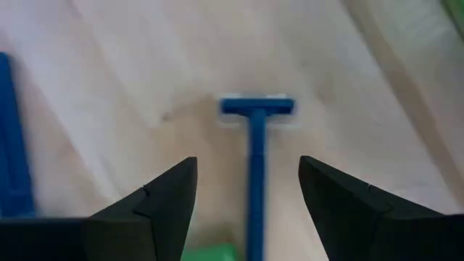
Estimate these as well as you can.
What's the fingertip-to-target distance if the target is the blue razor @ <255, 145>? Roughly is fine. 2 centimetres
